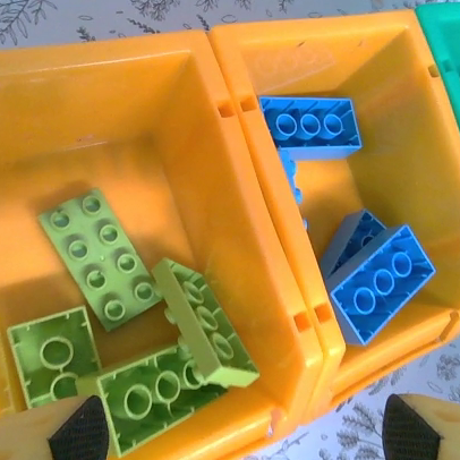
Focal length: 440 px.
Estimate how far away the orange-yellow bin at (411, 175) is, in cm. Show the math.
True size ≈ 18.0 cm
Edges: (327, 18), (412, 358)
Size in pixels = √((412 - 327)² + (358 - 18)²) = 350 px
Distance = focal length · true size / size in pixels = 440 · 18.0 / 350 = 22.6 cm
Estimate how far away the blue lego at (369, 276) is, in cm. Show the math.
True size ≈ 3.5 cm
Edges: (351, 258), (400, 307)
Size in pixels = √((400 - 351)² + (307 - 258)²) = 69 px
Distance = focal length · true size / size in pixels = 440 · 3.5 / 69 = 22.3 cm
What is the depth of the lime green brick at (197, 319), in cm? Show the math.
True size ≈ 6.6 cm
Edges: (162, 259), (235, 385)
Size in pixels = √((235 - 162)² + (385 - 259)²) = 146 px
Distance = focal length · true size / size in pixels = 440 · 6.6 / 146 = 19.9 cm
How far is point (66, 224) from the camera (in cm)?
20.6
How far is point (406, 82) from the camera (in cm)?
23.0
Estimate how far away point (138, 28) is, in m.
0.25
